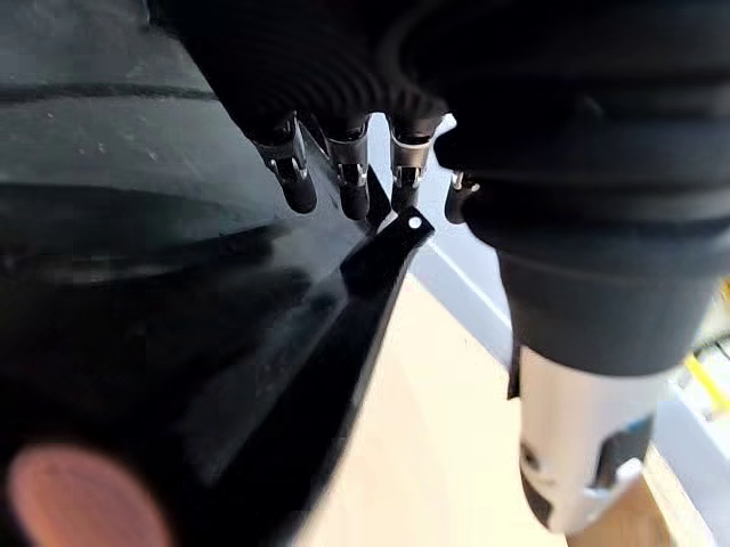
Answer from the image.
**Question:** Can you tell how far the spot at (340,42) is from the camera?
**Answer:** 62 millimeters.

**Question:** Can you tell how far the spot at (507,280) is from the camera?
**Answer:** 69 millimeters.

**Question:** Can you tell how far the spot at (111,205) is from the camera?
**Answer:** 141 millimeters.

